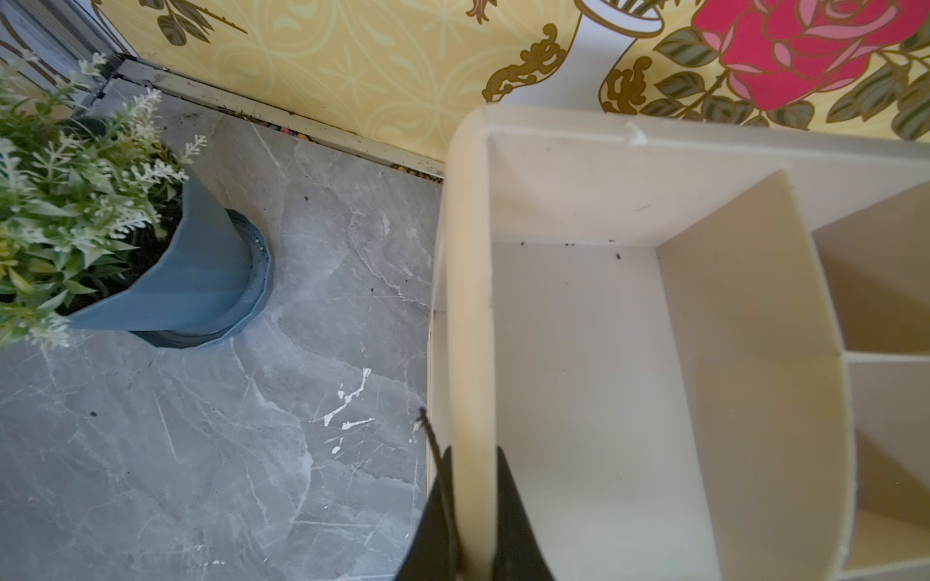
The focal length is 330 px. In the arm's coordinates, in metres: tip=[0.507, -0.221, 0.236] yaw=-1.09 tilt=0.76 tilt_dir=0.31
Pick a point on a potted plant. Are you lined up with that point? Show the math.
Potted plant: at (124, 251)
Spot straight below the gripper: (468, 466)
Error right in the image ≈ -0.186 m
Error up in the image ≈ 0.091 m
Image right, in the arm's axes = (cos(yaw), sin(yaw)) = (cos(-1.09), sin(-1.09)) = (0.462, -0.887)
Image up, in the arm's axes = (-sin(yaw), cos(yaw)) = (0.887, 0.462)
Move = error right × image right + error up × image up = -0.186 × (0.462, -0.887) + 0.091 × (0.887, 0.462) = (-0.005, 0.207) m
Goal = tip + move = (0.507, -0.221) + (-0.005, 0.207) = (0.502, -0.014) m
Length of the move = √((-0.005)² + 0.207²) = 0.207 m
Lined up (within 0.02 m)? 0.207 ≥ 0.02, so no
